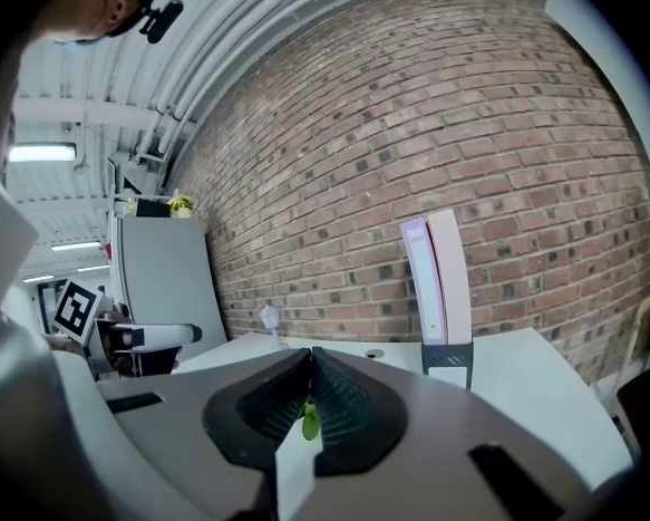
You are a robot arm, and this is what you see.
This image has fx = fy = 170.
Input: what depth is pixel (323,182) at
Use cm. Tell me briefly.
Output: Maybe 59.0 cm.
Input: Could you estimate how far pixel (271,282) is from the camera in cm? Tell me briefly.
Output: Its depth is about 76.8 cm.
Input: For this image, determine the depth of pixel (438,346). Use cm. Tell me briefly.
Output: It's 23.0 cm away.
